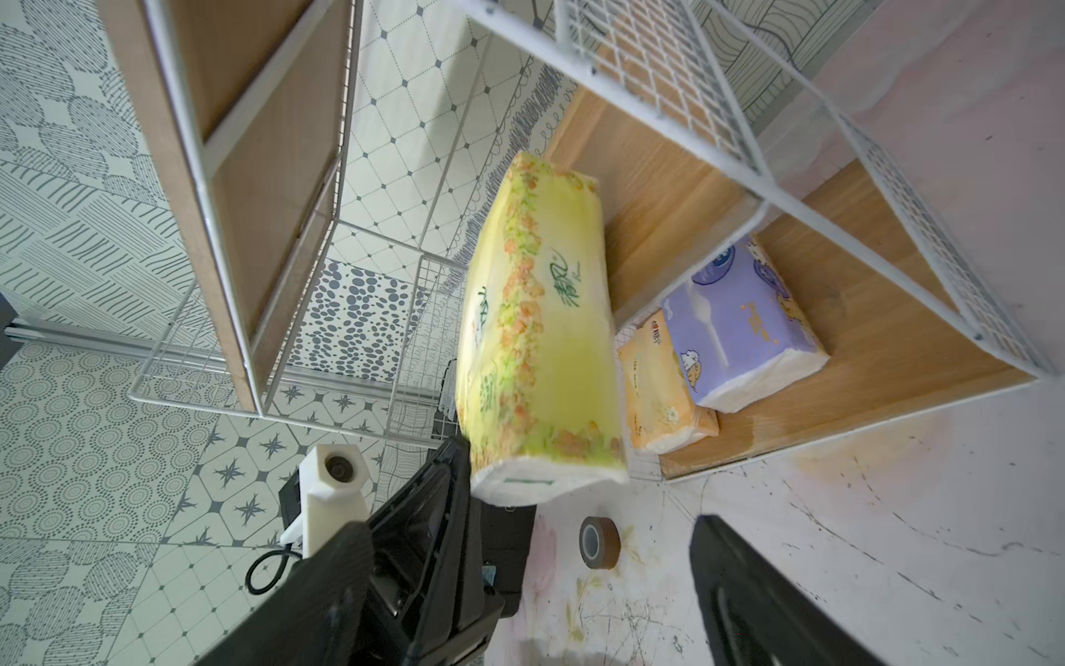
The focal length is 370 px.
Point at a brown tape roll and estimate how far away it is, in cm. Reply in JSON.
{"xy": [597, 539], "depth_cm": 48.0}
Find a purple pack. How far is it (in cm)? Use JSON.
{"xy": [745, 343], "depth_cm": 30.3}
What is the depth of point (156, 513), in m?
0.661
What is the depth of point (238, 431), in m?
0.778
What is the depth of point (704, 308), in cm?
34.3
